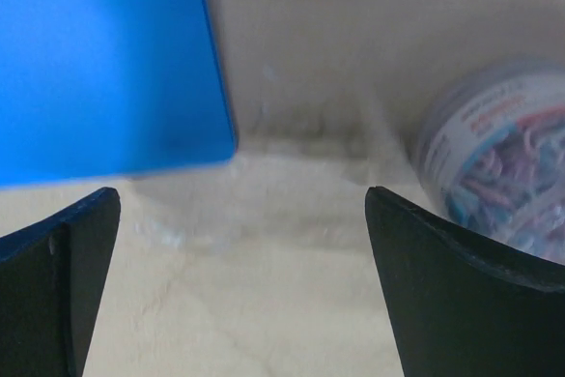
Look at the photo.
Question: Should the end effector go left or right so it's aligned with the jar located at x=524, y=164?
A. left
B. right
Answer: B.

